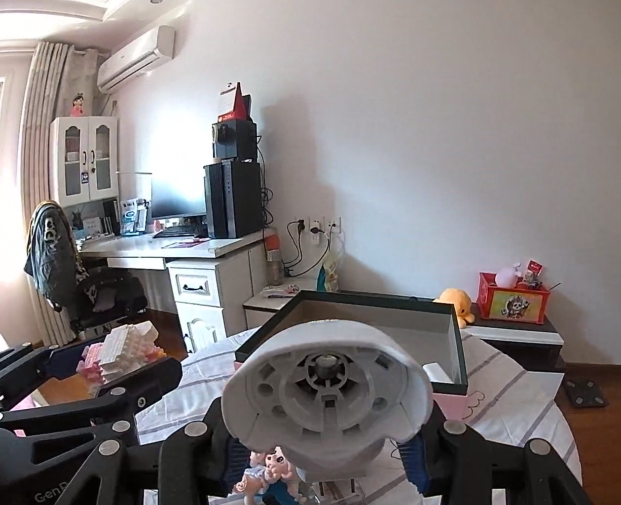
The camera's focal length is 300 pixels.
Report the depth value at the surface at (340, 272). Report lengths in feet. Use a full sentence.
The estimated depth of the surface at (340, 272) from the camera is 5.2 feet.
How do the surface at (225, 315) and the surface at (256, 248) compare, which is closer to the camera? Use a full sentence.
In the comparison between the surface at (225, 315) and the surface at (256, 248), the closer to the camera is the surface at (225, 315).
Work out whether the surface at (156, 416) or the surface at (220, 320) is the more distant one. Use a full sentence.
Of the surface at (156, 416) and the surface at (220, 320), the more remote from the camera is the surface at (220, 320).
